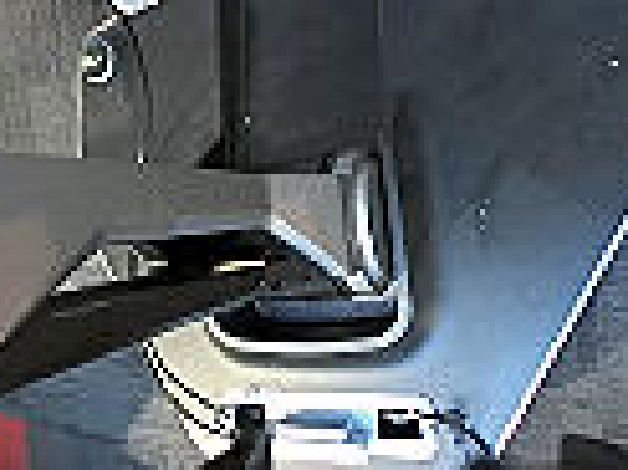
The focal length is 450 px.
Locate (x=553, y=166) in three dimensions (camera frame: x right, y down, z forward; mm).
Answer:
(199, -57, 358)

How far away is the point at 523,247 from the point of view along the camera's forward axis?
1.200ft

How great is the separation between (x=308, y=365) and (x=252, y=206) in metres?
0.234

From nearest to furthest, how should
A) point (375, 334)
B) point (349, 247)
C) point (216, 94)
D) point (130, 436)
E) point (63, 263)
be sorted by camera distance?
point (63, 263)
point (349, 247)
point (375, 334)
point (216, 94)
point (130, 436)

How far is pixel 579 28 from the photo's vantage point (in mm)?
354

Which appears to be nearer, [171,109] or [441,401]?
[441,401]

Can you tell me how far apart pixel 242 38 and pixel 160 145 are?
16.2 cm

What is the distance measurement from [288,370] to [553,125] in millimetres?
331

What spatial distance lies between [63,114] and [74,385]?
2.088 feet

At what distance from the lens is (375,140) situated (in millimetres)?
451

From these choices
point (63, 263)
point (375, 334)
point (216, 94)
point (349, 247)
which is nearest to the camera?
point (63, 263)

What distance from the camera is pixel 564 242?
13.88 inches

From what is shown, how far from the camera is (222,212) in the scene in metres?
0.231

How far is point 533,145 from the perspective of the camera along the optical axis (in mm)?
365

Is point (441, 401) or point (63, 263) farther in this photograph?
point (441, 401)

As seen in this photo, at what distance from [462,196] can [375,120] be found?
126mm

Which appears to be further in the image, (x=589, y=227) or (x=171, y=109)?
(x=171, y=109)

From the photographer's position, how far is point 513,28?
377 millimetres

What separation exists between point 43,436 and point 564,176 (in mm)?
1342

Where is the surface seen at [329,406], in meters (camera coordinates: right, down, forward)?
(0.016, 0.167, 0.432)

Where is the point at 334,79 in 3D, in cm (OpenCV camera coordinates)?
(2.3, -16.8, 48.2)

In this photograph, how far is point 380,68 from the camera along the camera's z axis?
459mm

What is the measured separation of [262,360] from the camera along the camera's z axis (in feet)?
1.502
